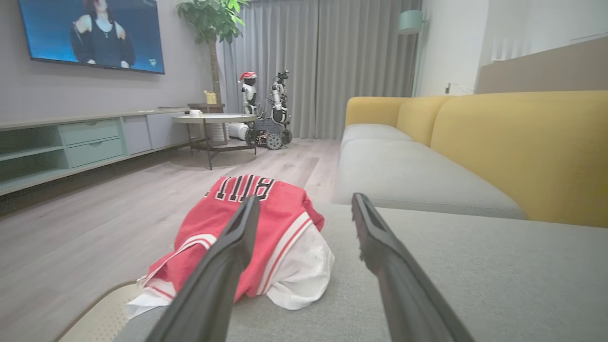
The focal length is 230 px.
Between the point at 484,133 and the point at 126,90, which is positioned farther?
the point at 126,90

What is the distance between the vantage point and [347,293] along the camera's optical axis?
0.310m

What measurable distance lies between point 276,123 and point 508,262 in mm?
2971

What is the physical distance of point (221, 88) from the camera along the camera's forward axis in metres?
3.802

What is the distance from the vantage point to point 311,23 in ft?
11.266

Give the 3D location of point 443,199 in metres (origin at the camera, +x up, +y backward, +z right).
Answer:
(-0.056, -0.707, 0.428)

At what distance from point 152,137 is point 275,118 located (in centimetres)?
146.4

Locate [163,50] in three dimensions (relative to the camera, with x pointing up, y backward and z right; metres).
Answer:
(1.476, -2.549, -1.578)

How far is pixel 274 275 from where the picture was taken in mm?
310

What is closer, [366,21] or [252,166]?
[252,166]

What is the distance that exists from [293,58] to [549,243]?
386.7cm

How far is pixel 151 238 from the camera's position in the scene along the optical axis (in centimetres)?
108.6

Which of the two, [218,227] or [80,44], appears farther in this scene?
[80,44]

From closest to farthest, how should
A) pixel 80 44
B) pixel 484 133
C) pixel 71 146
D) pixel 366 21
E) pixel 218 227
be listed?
pixel 218 227, pixel 484 133, pixel 71 146, pixel 80 44, pixel 366 21

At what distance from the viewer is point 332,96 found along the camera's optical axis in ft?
12.111

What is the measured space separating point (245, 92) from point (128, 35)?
1671mm

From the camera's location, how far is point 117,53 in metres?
1.972

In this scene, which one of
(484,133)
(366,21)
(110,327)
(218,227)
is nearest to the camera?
(218,227)

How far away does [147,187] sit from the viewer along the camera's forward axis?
167.9cm

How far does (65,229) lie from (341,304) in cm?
151.4

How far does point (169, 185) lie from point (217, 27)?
2416mm

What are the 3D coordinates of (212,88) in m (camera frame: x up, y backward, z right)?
(1.412, -3.492, -1.386)

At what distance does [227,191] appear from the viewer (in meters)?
0.352
